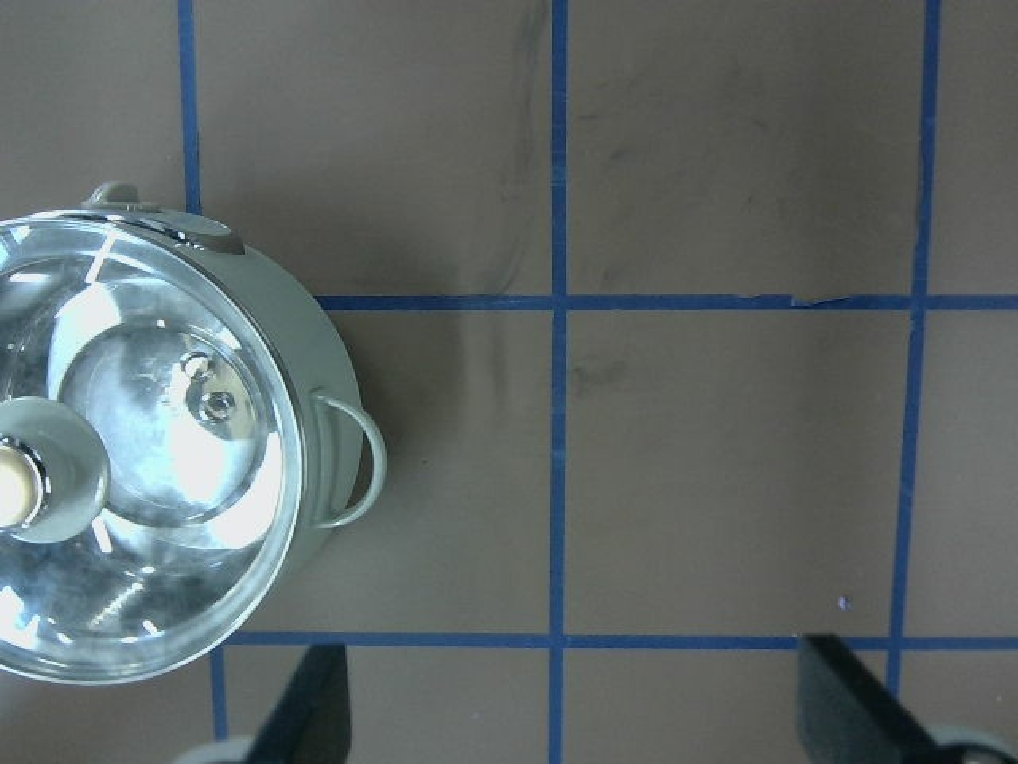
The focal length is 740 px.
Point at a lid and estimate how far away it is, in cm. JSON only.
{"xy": [150, 441], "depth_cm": 45.8}
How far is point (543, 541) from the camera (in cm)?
51.2
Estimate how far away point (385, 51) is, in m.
0.474
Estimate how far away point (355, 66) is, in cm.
47.5
